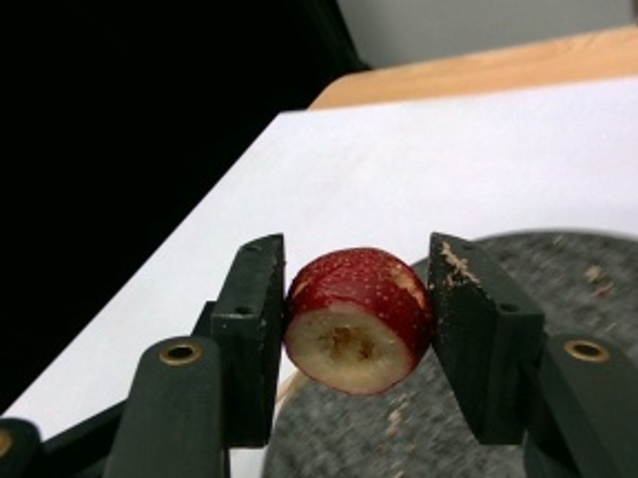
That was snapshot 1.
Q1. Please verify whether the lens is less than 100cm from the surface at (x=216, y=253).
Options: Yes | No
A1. Yes

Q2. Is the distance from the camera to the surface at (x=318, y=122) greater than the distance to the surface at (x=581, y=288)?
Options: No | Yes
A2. Yes

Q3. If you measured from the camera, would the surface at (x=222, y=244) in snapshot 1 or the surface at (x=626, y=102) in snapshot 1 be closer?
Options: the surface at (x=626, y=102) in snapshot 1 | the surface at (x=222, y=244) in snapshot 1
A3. the surface at (x=626, y=102) in snapshot 1

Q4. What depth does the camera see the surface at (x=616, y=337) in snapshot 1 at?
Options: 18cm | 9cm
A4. 18cm

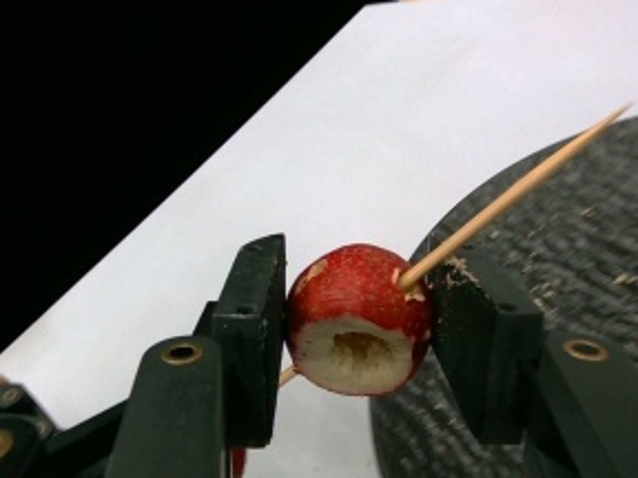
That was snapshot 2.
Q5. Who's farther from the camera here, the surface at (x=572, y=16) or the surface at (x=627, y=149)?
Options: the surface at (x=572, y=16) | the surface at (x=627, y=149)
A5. the surface at (x=572, y=16)

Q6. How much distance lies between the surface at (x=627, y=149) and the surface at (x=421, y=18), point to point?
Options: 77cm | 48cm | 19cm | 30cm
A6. 30cm

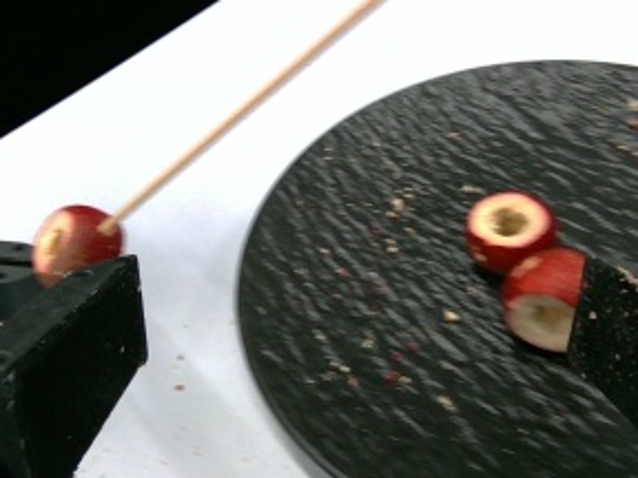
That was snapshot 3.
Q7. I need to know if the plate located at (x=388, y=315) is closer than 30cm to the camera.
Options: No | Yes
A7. Yes

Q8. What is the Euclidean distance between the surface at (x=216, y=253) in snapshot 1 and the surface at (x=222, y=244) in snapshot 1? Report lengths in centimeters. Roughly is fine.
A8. 1cm.

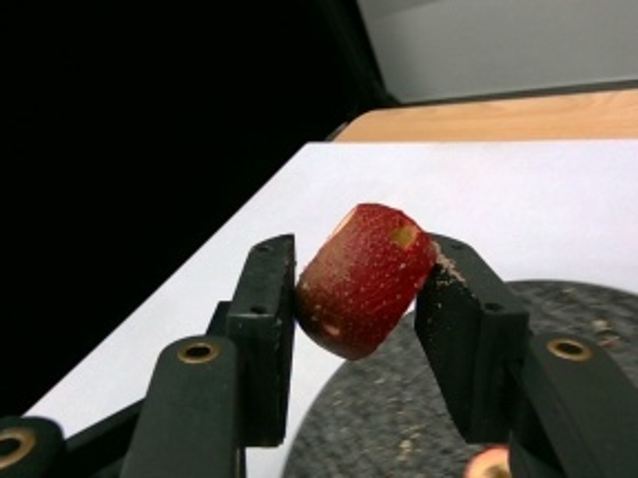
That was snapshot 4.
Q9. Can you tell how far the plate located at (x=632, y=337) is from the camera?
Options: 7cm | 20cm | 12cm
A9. 20cm

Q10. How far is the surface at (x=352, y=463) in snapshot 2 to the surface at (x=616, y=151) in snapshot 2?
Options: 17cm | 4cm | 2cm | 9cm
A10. 17cm

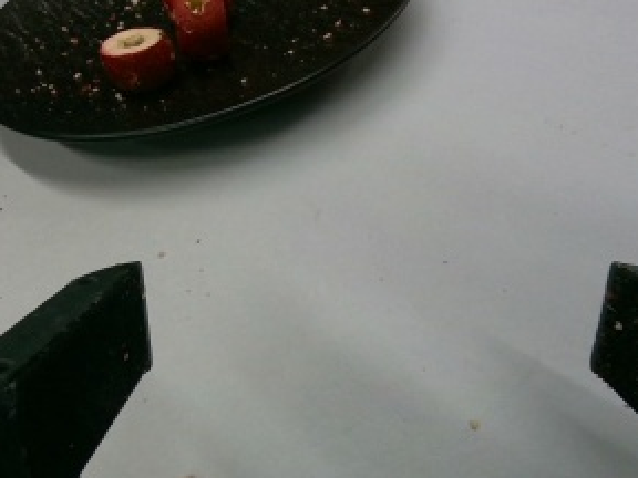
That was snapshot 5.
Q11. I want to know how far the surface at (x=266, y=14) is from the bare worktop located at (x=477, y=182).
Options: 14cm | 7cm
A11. 14cm

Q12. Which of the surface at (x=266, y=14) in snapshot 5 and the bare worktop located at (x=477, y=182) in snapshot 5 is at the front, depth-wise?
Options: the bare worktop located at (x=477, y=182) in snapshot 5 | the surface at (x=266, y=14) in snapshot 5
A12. the bare worktop located at (x=477, y=182) in snapshot 5

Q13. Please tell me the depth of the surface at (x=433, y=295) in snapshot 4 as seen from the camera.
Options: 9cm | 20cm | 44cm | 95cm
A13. 9cm

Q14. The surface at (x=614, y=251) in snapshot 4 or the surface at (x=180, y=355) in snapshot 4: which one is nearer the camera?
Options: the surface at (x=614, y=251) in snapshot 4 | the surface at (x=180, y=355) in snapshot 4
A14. the surface at (x=180, y=355) in snapshot 4

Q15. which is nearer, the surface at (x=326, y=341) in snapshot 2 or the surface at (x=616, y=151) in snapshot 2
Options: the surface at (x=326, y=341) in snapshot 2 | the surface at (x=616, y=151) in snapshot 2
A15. the surface at (x=326, y=341) in snapshot 2

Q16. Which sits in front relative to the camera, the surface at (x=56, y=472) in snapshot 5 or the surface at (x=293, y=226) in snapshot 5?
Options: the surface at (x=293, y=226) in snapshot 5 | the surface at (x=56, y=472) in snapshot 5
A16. the surface at (x=56, y=472) in snapshot 5

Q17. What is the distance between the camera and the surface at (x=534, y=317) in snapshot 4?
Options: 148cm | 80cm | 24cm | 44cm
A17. 24cm

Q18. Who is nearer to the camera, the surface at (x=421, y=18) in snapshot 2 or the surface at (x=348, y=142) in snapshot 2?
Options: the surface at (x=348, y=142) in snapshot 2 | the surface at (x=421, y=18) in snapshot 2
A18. the surface at (x=348, y=142) in snapshot 2

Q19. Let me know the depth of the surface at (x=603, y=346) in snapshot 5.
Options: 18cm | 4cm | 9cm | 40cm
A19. 9cm

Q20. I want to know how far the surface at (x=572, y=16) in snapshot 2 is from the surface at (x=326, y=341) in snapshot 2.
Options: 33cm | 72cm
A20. 33cm

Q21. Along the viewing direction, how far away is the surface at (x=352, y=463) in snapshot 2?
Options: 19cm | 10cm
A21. 19cm

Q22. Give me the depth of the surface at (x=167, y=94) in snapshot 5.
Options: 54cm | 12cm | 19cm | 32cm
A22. 19cm

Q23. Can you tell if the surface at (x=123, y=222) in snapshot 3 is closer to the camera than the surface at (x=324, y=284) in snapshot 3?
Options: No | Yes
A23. No

